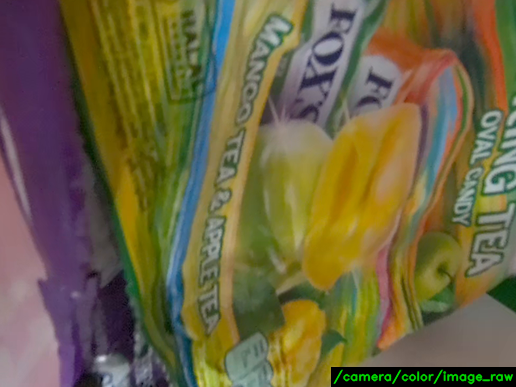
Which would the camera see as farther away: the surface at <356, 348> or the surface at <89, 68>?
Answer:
surface at <356, 348>
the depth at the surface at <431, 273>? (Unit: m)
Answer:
0.125
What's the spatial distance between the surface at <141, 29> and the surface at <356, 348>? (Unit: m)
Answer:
0.099
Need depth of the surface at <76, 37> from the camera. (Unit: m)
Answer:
0.057
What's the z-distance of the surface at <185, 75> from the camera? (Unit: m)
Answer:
0.065
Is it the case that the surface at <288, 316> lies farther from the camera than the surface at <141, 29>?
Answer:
yes
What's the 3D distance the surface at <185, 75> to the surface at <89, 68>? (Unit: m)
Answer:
0.014
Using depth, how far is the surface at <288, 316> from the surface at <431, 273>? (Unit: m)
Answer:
0.044
